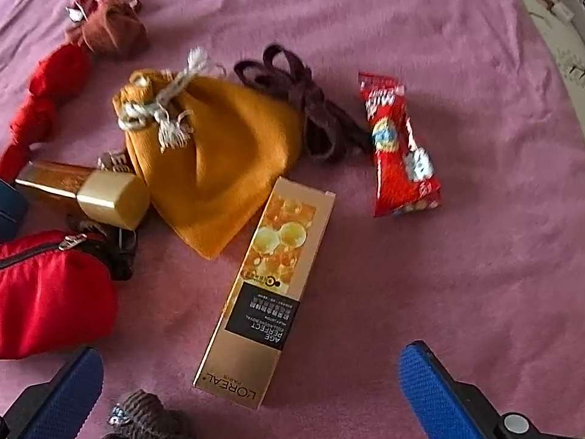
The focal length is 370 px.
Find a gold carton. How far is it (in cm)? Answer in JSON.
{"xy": [268, 289], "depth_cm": 18.8}
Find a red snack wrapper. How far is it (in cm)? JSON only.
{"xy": [400, 150], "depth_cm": 22.1}
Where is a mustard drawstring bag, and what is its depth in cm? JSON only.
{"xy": [217, 157], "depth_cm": 23.6}
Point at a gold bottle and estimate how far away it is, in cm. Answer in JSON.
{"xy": [86, 193], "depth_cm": 21.3}
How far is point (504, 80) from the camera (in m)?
0.25
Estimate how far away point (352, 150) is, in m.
0.24
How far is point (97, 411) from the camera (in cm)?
21.2
